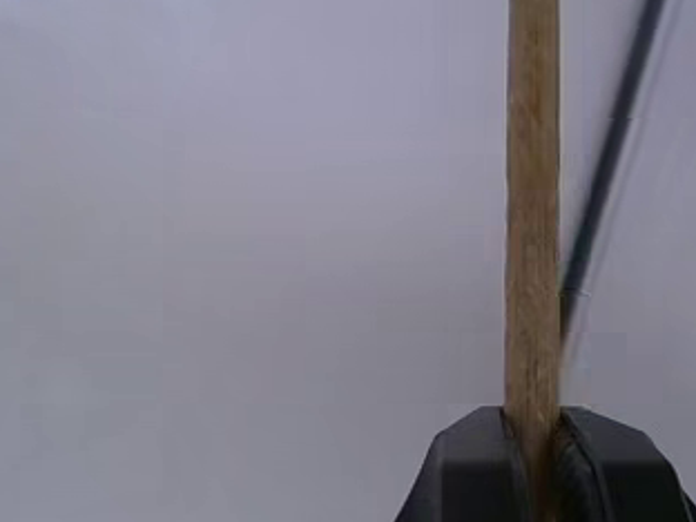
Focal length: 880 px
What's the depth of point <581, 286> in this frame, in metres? 0.716 m
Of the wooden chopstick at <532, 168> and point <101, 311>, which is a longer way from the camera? Point <101, 311>
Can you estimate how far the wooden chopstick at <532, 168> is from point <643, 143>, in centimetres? 66.2 cm
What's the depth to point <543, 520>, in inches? 3.4 in
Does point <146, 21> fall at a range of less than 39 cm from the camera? No
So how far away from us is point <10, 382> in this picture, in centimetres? 56.2 cm
